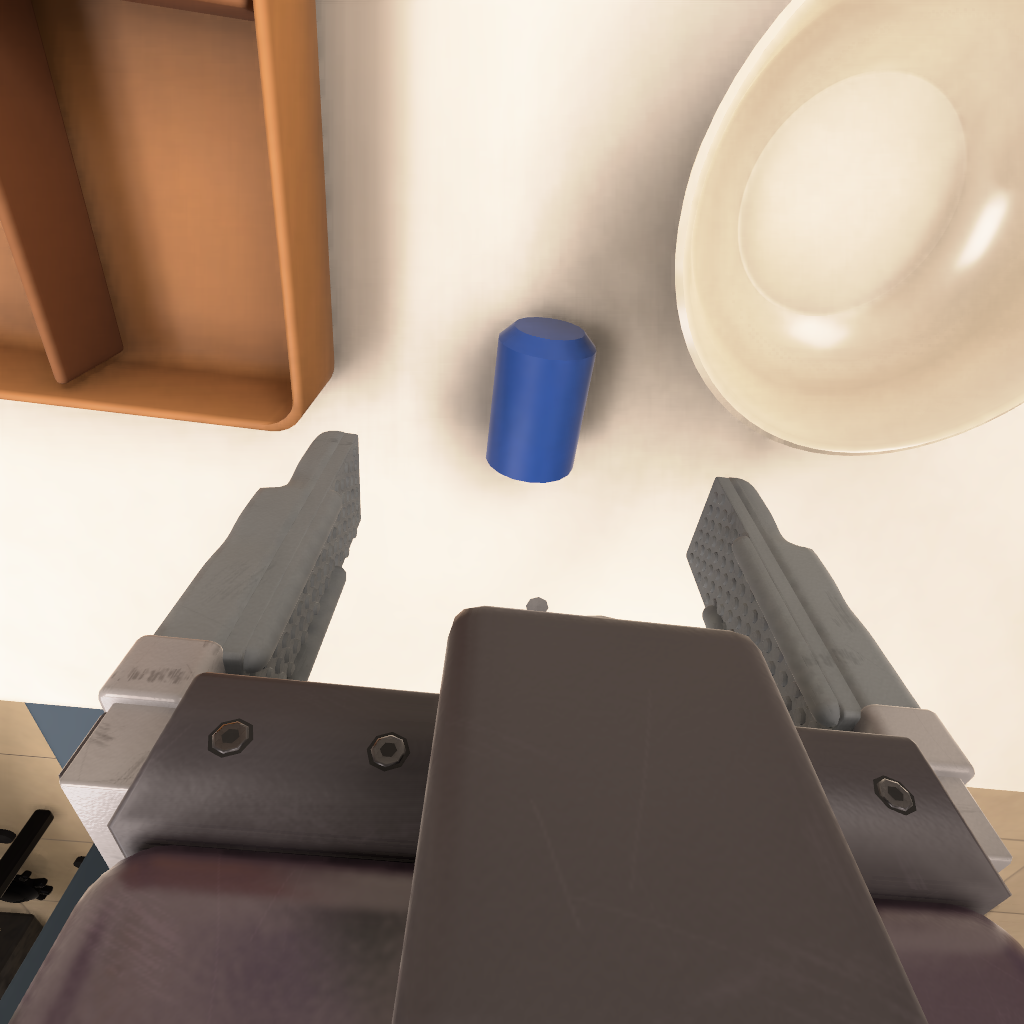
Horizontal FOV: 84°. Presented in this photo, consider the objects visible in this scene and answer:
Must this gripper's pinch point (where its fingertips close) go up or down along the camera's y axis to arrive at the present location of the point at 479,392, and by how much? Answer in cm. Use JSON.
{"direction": "up", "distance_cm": 3.5}

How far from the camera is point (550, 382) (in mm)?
153

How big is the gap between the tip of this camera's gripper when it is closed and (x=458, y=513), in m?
0.059

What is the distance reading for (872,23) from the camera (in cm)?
12.1

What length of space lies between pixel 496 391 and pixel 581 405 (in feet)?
0.081

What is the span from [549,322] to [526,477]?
0.045 metres

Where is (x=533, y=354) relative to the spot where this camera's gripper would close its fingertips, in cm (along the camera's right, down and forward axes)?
(0.0, -3.7, -0.9)

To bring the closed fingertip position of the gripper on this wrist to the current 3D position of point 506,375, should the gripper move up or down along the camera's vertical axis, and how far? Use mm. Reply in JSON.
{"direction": "up", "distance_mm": 34}

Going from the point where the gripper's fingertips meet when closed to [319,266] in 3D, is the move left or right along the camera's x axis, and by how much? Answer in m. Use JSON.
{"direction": "left", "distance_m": 0.057}

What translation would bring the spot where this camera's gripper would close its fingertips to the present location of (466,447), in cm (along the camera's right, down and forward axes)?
(-2.1, -1.8, 3.7)

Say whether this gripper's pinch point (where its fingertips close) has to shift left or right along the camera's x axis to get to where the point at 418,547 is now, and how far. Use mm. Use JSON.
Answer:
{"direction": "left", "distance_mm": 42}

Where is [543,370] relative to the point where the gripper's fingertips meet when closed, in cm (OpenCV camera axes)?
(0.3, -3.4, -0.8)

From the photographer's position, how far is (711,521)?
151 mm

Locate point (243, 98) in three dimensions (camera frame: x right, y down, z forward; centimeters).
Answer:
(-6.5, -10.1, 13.9)

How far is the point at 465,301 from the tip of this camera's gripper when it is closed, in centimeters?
6.2

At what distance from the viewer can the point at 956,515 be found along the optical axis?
20.8cm

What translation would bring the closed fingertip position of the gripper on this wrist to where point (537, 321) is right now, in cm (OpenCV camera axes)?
(0.1, -5.0, 0.4)

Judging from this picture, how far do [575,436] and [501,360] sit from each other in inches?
1.24

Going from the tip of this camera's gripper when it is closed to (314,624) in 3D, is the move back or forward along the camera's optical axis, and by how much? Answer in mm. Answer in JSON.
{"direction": "back", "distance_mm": 36}

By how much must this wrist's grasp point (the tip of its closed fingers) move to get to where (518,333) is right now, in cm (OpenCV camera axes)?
(-0.4, -4.4, -0.5)
